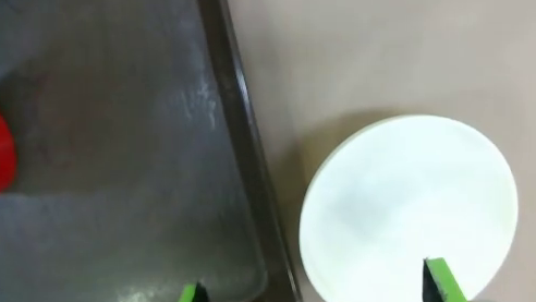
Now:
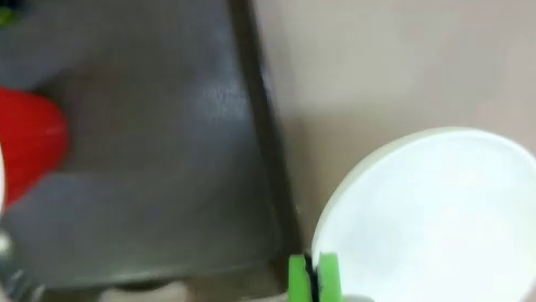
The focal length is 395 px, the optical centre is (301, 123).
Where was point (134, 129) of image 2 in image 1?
[88, 141]
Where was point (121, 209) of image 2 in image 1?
[79, 237]
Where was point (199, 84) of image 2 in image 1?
[161, 85]
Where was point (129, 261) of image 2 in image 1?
[92, 295]
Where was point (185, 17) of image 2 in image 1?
[143, 4]
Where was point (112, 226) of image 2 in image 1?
[71, 255]
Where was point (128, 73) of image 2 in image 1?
[78, 75]
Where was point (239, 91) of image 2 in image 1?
[209, 91]
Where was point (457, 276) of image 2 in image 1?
out of view
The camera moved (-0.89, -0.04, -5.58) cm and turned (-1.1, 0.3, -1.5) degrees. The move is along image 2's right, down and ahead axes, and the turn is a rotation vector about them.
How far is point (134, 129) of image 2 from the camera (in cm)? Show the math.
In image 1: (88, 141)
Lens distortion: too large to triangulate
Depth ≈ 27.0 cm
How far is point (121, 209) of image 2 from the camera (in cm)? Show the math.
In image 1: (79, 237)
Lens distortion: too large to triangulate
Depth ≈ 27.9 cm
